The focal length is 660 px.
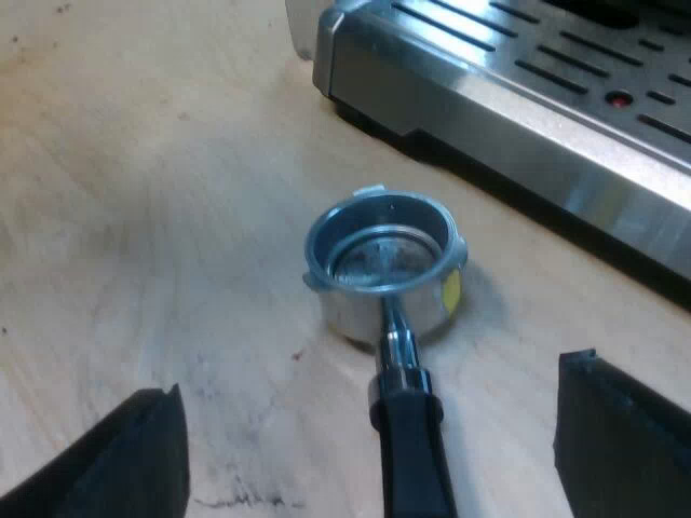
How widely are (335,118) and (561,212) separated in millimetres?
150

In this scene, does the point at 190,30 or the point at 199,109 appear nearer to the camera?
the point at 199,109

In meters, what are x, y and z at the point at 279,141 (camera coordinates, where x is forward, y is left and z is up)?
(0.366, 0.042, 0.071)

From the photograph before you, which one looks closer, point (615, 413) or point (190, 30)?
point (615, 413)

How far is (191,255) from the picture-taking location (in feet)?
1.035

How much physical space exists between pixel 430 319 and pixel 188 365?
0.102 meters

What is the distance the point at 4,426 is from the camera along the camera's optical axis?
0.863 feet

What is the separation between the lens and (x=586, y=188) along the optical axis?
263 mm

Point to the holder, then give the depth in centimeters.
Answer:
[382, 263], 27.3 centimeters

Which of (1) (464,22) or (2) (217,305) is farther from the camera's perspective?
(1) (464,22)

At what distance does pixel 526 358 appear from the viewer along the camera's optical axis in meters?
0.260

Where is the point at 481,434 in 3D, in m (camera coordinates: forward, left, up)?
(0.241, -0.046, -0.060)

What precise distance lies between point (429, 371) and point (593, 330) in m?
0.074

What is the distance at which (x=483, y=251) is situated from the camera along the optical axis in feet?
0.978

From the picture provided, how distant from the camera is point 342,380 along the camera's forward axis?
0.859 ft

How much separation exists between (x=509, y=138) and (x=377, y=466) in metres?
0.146

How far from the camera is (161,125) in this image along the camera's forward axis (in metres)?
0.386

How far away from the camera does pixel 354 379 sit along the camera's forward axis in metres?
0.262

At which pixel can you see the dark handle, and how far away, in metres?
[417,459], 0.210 metres
